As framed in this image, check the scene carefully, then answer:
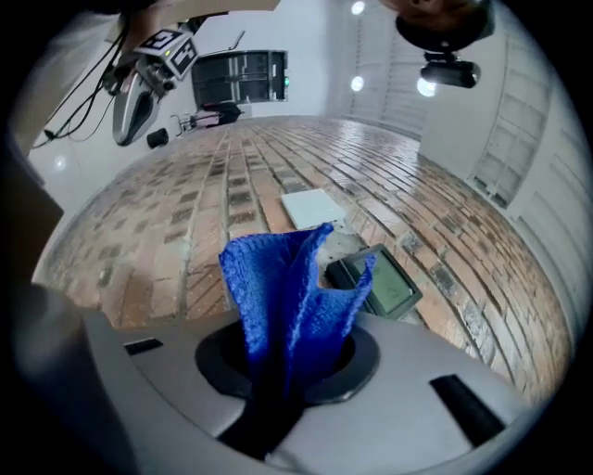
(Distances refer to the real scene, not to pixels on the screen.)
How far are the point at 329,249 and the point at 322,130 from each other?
1180 millimetres

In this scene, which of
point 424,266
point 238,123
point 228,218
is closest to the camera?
point 424,266

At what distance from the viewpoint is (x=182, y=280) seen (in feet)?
0.490

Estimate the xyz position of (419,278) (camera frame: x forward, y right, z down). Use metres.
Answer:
(0.150, 0.170, 0.062)

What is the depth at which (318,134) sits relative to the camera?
2.712ft

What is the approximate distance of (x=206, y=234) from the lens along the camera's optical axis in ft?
0.673

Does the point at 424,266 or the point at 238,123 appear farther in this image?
the point at 238,123

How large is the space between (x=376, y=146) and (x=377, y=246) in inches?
33.09

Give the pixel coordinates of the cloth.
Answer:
[283,298]

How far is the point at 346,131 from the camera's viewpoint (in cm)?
104.9

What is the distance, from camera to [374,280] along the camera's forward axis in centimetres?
14.0

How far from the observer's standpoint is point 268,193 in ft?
0.934

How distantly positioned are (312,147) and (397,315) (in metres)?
0.649

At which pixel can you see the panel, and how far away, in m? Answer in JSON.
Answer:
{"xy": [375, 280], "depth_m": 0.140}

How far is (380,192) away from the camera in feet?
0.983

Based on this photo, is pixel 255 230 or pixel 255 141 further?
pixel 255 141

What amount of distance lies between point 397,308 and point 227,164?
55.4 cm

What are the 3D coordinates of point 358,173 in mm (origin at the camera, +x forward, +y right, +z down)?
(367, 181, -174)

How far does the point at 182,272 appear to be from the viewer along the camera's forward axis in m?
0.157
